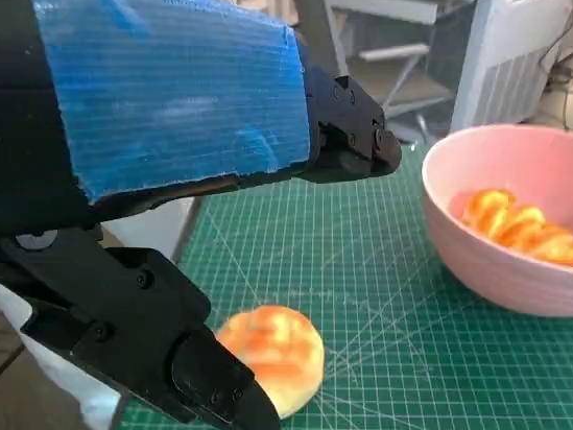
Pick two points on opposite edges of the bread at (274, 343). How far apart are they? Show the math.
True size: about 6.8 cm
Edge pixels: (249, 312), (315, 394)
Apparent size = sqrt((315 - 249)^2 + (394 - 312)^2) = 105 px
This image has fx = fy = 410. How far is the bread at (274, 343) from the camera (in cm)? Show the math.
Depth = focal length * true size / apparent size = 410 * 6.8 / 105 = 26.6 cm
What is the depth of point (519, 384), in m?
0.284
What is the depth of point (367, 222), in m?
0.422
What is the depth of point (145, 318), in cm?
8.2
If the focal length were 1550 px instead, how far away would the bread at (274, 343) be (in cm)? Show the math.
Depth = focal length * true size / apparent size = 1550 * 6.8 / 105 = 100.4 cm
